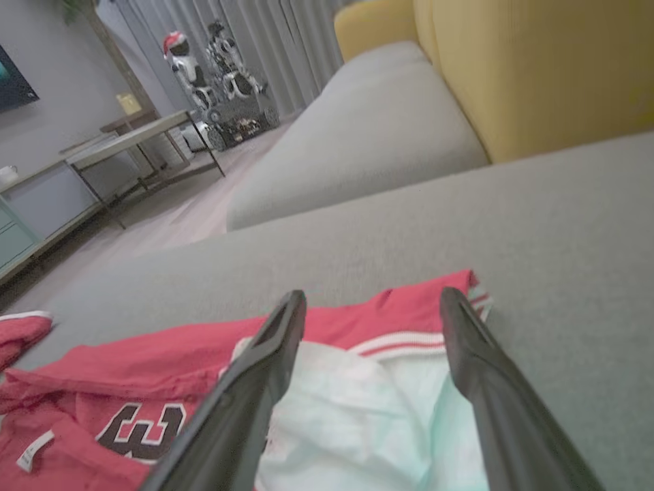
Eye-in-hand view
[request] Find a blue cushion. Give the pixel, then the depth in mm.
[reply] no blue cushion visible
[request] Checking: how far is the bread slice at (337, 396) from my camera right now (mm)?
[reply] bread slice not found
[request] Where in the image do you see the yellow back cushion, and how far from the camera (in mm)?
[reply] (578, 69), 433 mm
